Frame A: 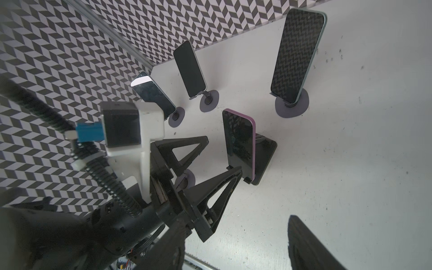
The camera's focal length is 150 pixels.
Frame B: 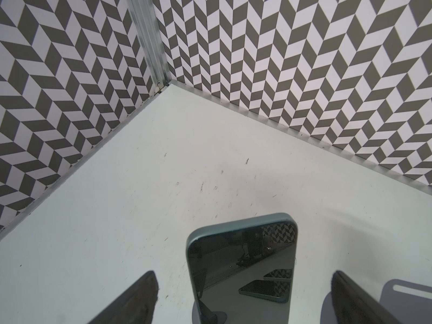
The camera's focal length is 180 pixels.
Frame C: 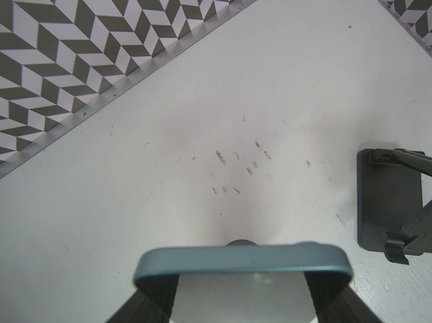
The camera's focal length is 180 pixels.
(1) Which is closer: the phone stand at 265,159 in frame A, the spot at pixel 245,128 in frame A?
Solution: the spot at pixel 245,128 in frame A
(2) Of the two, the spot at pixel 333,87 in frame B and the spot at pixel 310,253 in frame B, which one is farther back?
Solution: the spot at pixel 333,87 in frame B
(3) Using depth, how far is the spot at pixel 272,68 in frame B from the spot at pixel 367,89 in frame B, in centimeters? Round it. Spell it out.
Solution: sixteen centimetres
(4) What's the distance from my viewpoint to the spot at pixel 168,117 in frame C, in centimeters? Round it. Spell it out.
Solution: twenty-seven centimetres
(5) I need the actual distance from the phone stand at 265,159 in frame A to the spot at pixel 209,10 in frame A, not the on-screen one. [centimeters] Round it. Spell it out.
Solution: fifty-four centimetres
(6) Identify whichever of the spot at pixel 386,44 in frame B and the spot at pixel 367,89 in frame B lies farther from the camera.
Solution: the spot at pixel 367,89 in frame B
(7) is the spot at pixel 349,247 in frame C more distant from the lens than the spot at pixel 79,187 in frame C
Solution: no
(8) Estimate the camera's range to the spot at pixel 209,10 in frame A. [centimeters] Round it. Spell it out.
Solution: fifty-four centimetres
